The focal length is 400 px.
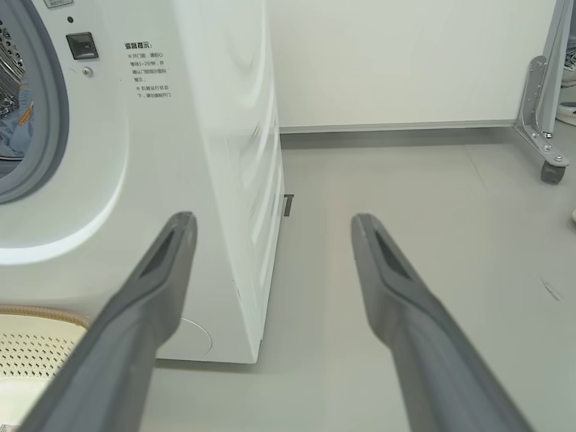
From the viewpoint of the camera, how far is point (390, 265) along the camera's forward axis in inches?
3.66

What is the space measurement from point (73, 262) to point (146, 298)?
40.3 cm

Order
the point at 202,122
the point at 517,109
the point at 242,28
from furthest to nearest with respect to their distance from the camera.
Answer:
the point at 517,109 → the point at 242,28 → the point at 202,122

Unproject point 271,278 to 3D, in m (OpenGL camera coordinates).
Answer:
(-0.028, -0.099, -0.649)

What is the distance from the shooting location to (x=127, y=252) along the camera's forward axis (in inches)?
15.86

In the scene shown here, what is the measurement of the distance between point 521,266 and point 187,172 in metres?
0.582

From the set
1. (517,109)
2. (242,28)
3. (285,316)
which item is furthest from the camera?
(517,109)

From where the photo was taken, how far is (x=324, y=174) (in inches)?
35.81

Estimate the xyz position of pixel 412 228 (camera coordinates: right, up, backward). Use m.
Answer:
(0.227, -0.022, -0.757)

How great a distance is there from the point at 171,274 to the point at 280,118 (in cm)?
89.2

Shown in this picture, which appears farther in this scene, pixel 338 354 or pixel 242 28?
pixel 338 354

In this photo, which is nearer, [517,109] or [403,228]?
[403,228]

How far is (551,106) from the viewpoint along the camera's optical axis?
0.889m

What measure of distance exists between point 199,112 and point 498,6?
0.733 meters

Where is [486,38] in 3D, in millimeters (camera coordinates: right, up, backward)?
(397, 355, -801)

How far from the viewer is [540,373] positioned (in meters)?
0.531

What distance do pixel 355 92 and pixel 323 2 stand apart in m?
0.206

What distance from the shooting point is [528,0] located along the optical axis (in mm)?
750

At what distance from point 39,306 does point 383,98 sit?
2.518ft

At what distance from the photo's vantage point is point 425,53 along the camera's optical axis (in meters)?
0.827

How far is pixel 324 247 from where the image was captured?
72.9 centimetres

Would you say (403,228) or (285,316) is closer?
(285,316)

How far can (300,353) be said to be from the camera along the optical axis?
56.6 cm
